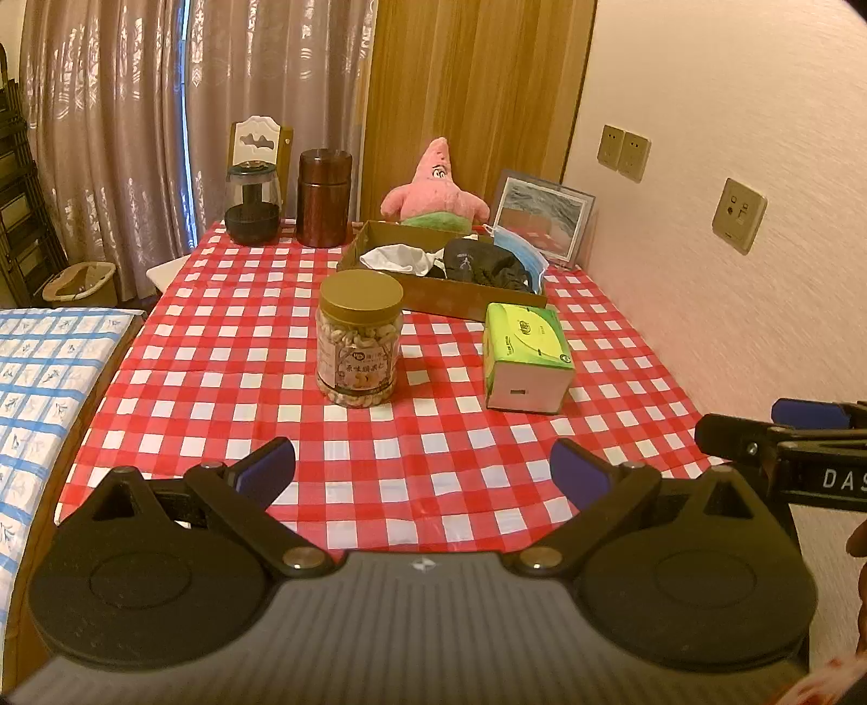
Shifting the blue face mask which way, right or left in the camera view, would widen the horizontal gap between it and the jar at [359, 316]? Right
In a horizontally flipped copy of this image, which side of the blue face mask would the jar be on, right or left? Right
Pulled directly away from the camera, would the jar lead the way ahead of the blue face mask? No
